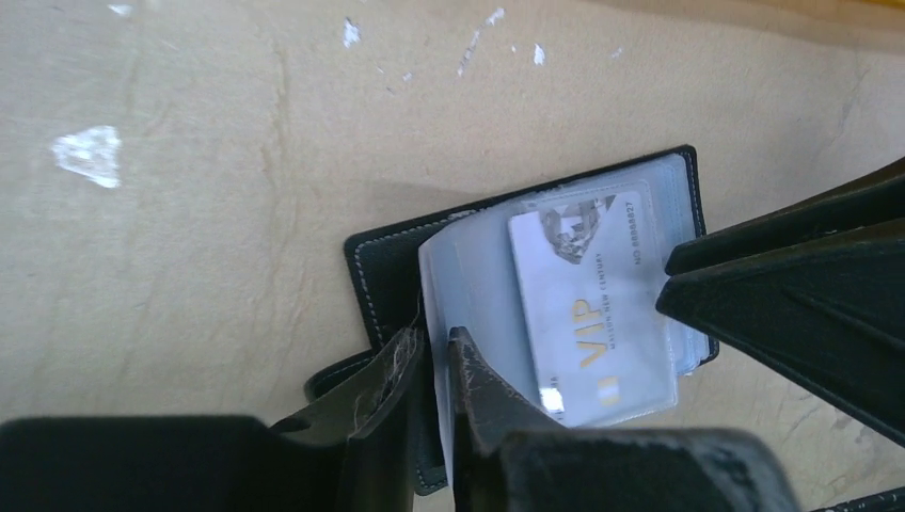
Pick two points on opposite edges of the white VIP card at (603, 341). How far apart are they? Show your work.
True span ≈ 9.8 cm
Edge pixels: (576, 197), (619, 421)
Span in the image = √((619 - 576)² + (421 - 197)²) = 228 px
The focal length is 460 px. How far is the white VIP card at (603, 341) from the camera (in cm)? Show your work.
Distance from the camera = focal length · true span / span in the image = 460 · 9.8 / 228 = 19.8 cm
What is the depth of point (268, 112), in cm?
14.4
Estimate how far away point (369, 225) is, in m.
0.16
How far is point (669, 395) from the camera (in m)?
0.20
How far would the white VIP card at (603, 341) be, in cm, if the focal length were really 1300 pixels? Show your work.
Distance from the camera = focal length · true span / span in the image = 1300 · 9.8 / 228 = 55.9 cm
